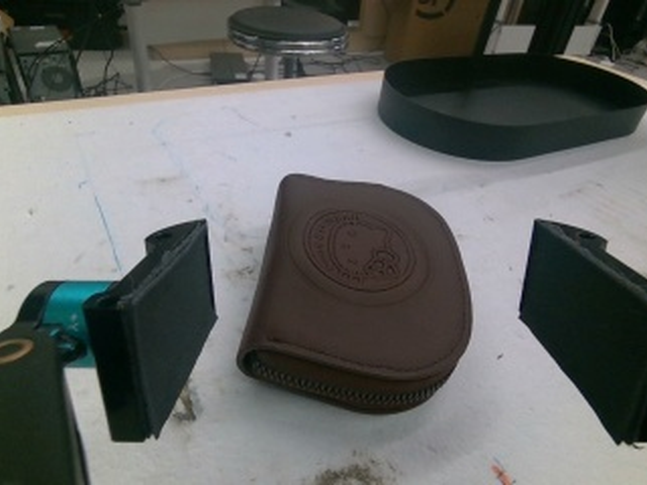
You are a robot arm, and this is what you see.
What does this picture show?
A brown zippered pouch lies on a worn white tabletop between two black gripper jaws, with a dark oval tray behind it and a round stool in the background.
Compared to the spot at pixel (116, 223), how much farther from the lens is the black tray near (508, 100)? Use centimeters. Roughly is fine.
22 centimeters
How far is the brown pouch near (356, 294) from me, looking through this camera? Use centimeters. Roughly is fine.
17 centimeters
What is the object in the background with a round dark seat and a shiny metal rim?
A stool.
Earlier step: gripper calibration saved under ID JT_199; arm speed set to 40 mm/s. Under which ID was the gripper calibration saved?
JT_199
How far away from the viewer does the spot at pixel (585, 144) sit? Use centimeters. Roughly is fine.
38 centimeters
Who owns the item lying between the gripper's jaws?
Can't tell from the photo.
